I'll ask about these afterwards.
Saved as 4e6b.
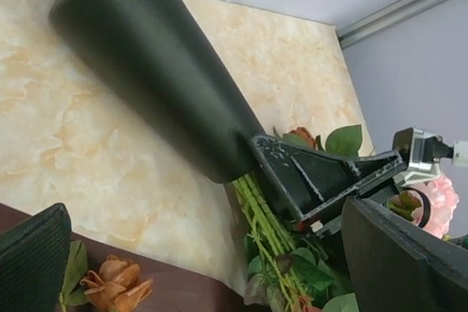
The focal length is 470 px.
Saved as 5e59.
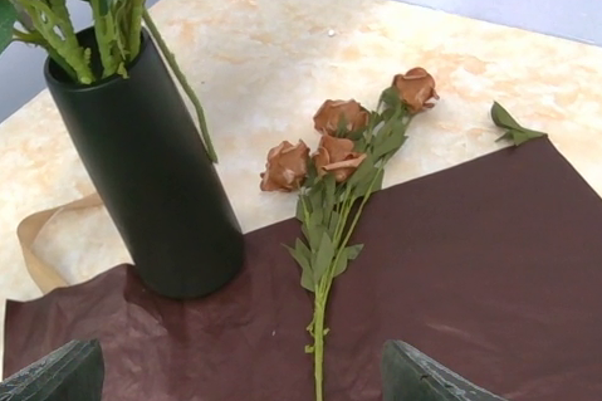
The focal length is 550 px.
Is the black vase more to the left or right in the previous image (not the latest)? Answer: left
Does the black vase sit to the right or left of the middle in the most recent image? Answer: left
